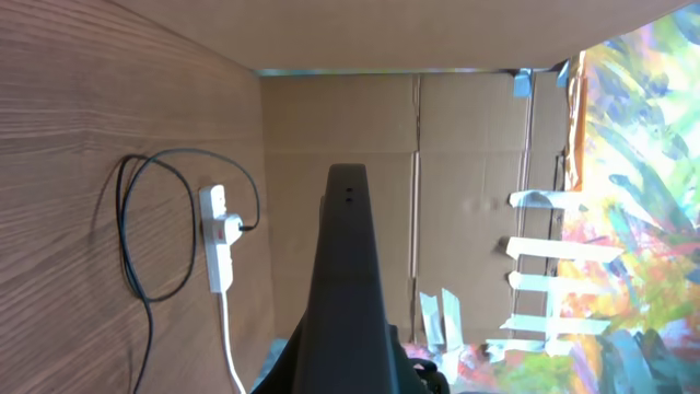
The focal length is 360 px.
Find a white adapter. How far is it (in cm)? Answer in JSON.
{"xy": [222, 223], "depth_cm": 64.1}
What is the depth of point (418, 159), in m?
1.005
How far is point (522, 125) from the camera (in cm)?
97.0
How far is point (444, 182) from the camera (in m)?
1.013
